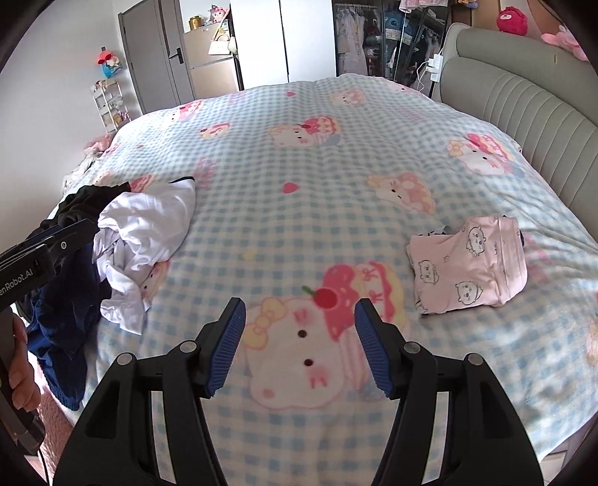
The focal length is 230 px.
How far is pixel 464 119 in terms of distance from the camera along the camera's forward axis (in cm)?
49.9

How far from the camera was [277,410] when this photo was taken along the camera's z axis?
19.6 centimetres

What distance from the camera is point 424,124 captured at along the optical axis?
0.541 m

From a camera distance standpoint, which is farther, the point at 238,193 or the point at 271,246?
the point at 238,193

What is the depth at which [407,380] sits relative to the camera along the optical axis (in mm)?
60

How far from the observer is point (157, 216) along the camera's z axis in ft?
1.248

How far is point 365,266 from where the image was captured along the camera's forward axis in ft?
1.055

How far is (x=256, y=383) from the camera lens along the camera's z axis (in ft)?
0.729

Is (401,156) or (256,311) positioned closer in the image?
(256,311)

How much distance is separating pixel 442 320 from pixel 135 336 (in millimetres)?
435

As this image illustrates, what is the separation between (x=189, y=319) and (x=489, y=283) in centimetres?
41.8

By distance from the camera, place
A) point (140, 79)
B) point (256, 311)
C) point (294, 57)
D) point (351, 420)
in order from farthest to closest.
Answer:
point (140, 79)
point (294, 57)
point (256, 311)
point (351, 420)

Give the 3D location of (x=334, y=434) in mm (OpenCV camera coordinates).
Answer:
(37, 190, 167)

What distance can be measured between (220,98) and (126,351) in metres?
1.049

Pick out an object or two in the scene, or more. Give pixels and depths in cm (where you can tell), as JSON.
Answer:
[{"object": "blanket", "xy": [299, 180], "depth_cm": 47.3}, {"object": "white shirt", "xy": [146, 239], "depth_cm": 33.6}, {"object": "grey headboard", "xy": [523, 97]}, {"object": "folded pink garment", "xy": [467, 271], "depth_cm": 25.8}]

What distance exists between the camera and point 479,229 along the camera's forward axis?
0.264 meters

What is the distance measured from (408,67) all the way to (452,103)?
2.975ft

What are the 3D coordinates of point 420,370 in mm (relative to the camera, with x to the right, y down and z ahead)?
(41, 43, 61)
